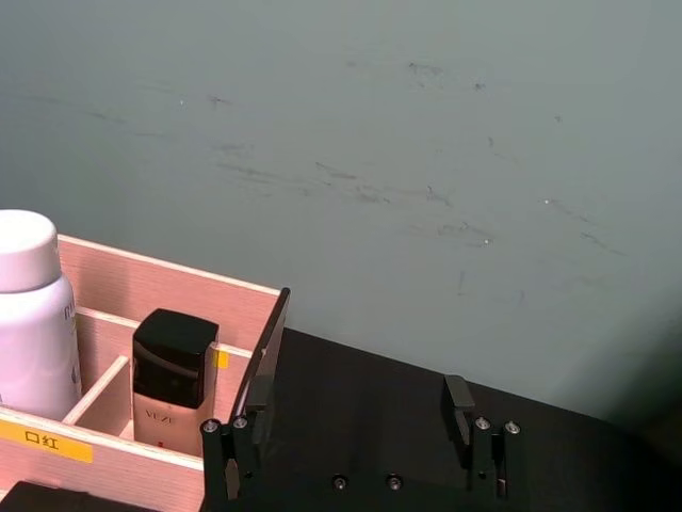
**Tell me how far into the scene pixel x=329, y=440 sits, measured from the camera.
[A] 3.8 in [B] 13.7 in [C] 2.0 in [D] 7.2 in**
B

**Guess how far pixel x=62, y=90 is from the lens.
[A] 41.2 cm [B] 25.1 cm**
A

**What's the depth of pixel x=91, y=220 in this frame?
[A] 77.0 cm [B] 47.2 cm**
B

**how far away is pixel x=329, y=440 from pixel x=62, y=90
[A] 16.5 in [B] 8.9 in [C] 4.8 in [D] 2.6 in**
A

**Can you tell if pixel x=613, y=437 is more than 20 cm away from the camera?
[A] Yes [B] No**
A

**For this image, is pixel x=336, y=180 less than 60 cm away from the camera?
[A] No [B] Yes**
B

